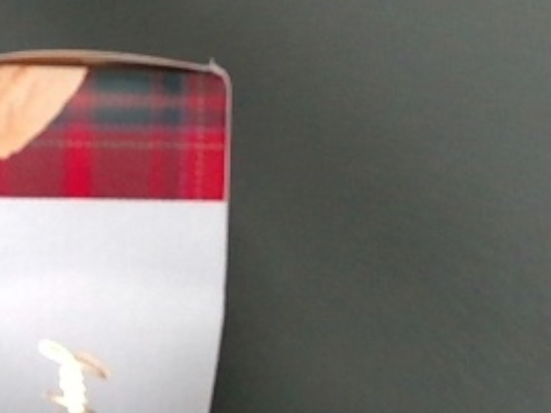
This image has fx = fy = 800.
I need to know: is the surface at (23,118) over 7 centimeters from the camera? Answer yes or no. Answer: Yes.
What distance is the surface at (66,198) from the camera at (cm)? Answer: 10.8 centimeters or so.
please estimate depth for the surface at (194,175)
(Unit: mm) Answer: Maybe 111 millimeters.
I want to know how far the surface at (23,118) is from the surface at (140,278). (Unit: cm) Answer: approx 2.7 centimeters
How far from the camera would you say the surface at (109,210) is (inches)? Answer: 4.3 inches from the camera.
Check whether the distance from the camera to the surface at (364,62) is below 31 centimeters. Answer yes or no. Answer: Yes.
